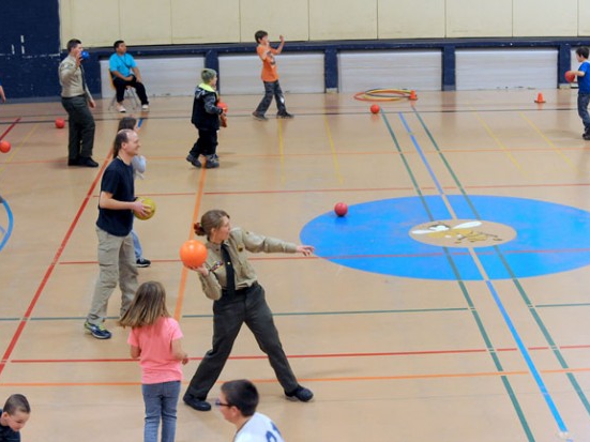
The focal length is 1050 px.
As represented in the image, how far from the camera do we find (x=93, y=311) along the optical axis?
35.6 feet

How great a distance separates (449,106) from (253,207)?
8.87 m

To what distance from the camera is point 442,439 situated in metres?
8.58

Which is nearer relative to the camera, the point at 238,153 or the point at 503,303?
the point at 503,303

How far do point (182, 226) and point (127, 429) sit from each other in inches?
235

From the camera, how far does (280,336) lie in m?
10.8

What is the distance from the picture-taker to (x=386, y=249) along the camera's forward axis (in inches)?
531

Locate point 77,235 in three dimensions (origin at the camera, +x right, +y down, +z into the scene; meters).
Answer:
(-2.98, 0.21, 14.32)

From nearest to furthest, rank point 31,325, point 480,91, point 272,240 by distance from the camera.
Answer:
point 272,240
point 31,325
point 480,91

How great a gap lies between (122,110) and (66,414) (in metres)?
14.6

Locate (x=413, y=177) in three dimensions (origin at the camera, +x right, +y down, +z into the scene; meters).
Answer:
(1.92, -0.71, 16.92)

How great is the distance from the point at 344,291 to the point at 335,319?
34.6 inches

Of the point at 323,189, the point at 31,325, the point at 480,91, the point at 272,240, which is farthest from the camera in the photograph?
the point at 480,91

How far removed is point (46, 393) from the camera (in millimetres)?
9609

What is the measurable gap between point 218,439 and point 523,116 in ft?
47.7

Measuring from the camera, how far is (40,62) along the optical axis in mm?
24813

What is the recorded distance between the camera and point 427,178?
16.8 m

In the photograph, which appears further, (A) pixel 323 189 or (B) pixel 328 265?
(A) pixel 323 189

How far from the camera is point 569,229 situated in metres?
14.1

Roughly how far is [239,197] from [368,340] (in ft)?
19.1

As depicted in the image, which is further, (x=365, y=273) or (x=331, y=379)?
(x=365, y=273)

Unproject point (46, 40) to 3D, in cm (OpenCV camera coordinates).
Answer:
(-588, -428, 2475)

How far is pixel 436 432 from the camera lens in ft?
28.5
